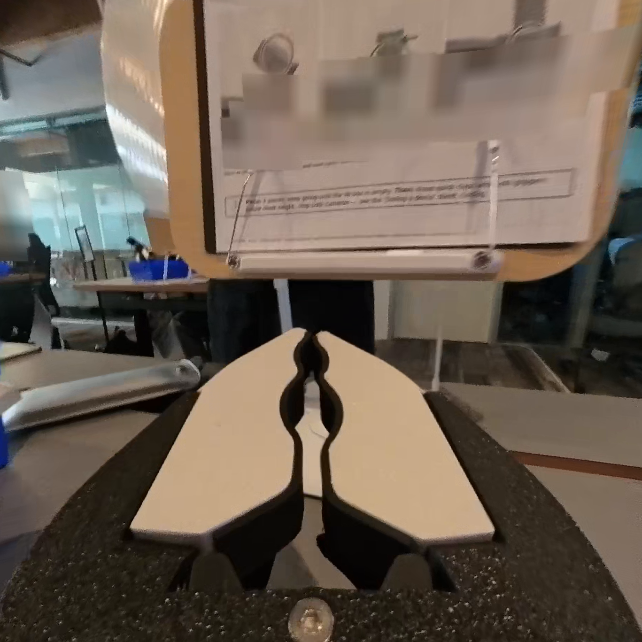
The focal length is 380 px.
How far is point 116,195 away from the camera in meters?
4.599

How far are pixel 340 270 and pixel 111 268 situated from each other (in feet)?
17.623

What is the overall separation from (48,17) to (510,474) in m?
5.827

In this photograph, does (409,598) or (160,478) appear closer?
(409,598)

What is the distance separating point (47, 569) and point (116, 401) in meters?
0.386

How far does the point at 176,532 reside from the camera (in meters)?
0.059

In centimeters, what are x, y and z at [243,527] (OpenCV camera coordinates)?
(-1.3, 3.5, 6.0)

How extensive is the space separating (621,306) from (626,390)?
63.0 cm

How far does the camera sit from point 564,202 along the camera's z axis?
0.264 m

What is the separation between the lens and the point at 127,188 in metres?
4.530

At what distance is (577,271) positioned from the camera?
336.4cm

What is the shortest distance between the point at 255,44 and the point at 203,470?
34.6 centimetres

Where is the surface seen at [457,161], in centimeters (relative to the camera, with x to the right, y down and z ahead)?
(9.5, -10.9, 28.2)

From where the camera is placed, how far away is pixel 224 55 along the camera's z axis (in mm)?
326

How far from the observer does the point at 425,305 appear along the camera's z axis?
3752 mm

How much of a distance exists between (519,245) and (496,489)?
250 mm

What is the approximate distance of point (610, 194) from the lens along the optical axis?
0.257 metres

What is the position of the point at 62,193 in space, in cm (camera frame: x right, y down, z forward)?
(-318.6, -152.0, 478.7)

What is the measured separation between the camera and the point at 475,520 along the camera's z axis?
62mm
